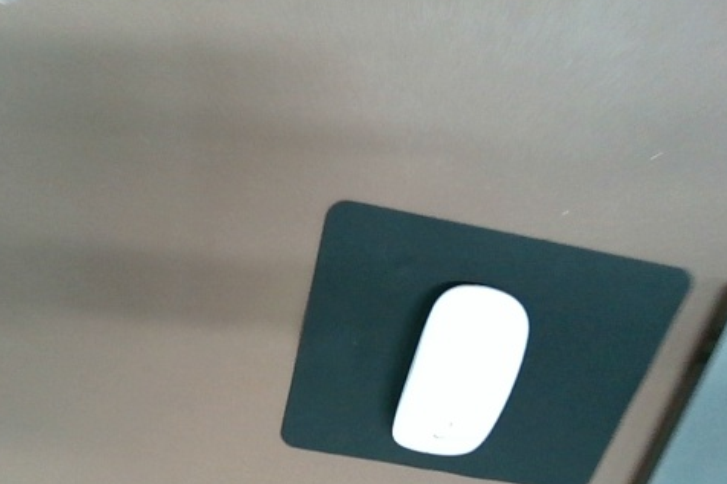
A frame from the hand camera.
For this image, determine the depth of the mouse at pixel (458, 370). roughly 33.0cm
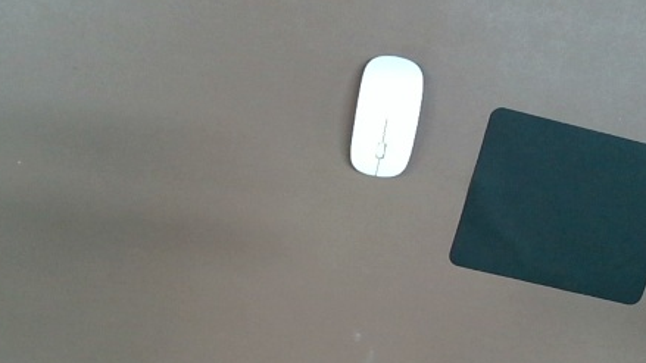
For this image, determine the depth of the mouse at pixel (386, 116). roughly 53.5cm
